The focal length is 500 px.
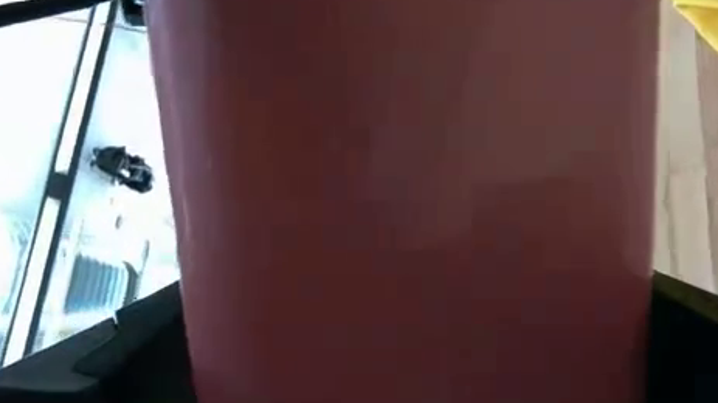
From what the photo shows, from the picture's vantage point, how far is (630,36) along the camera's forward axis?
67 millimetres

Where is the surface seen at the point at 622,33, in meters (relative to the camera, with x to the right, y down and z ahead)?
(0.036, -0.023, 0.066)

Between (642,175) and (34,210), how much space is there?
3.210m

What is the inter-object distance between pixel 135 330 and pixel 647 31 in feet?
0.272

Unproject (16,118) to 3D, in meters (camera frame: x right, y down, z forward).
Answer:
(-1.832, -0.445, 2.716)

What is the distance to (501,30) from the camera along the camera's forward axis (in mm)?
64

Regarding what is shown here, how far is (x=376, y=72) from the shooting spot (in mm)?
64

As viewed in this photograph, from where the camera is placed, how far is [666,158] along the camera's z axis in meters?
0.405

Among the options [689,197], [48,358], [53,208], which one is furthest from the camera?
[53,208]

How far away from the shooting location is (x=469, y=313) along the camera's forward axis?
0.073 m

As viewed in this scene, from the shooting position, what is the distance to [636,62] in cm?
6.8

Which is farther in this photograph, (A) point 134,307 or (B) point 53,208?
(B) point 53,208

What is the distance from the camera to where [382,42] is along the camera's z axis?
0.207 ft

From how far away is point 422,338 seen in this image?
73 millimetres

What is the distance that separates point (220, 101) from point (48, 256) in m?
3.164

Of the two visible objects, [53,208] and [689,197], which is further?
[53,208]

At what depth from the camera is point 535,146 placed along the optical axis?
0.068 meters

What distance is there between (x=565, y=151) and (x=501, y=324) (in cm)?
2.7

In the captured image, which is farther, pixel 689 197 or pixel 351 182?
pixel 689 197

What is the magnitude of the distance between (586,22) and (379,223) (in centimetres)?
3.9

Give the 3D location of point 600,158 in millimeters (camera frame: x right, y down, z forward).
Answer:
(34, -6, 69)

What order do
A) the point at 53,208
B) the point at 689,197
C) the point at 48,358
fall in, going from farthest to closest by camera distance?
the point at 53,208 → the point at 689,197 → the point at 48,358

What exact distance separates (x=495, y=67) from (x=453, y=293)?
0.032 meters
